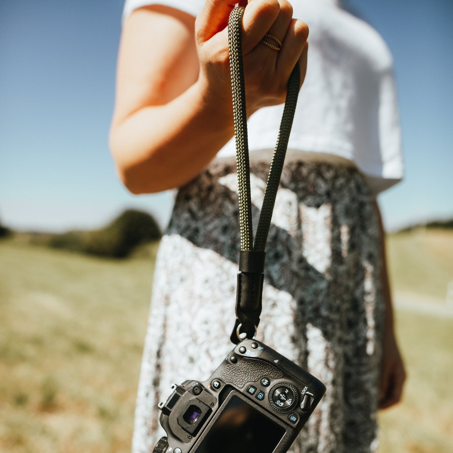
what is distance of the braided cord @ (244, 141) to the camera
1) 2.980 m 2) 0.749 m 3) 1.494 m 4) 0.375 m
4)
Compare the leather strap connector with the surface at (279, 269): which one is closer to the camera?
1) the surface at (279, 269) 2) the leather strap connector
2)
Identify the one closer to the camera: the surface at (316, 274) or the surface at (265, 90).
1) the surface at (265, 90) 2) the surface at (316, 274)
1)
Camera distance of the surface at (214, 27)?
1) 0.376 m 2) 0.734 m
1)
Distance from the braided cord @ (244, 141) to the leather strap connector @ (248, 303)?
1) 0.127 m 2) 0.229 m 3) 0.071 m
1)
